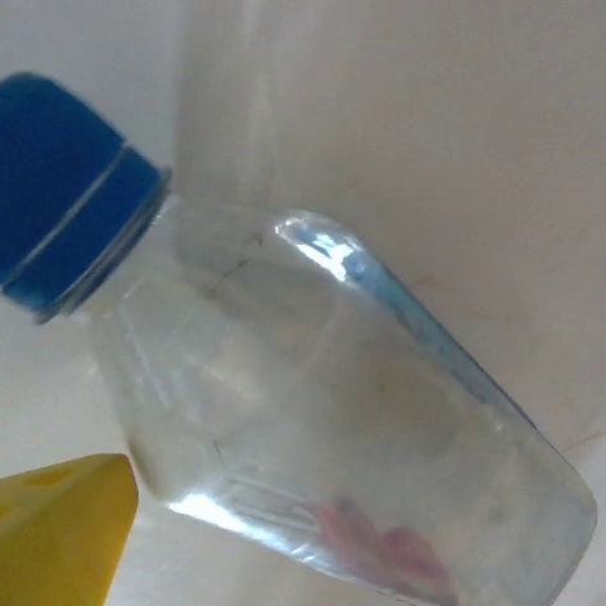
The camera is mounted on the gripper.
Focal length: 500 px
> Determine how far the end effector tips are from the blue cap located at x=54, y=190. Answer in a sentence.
I'd put it at 73 mm.
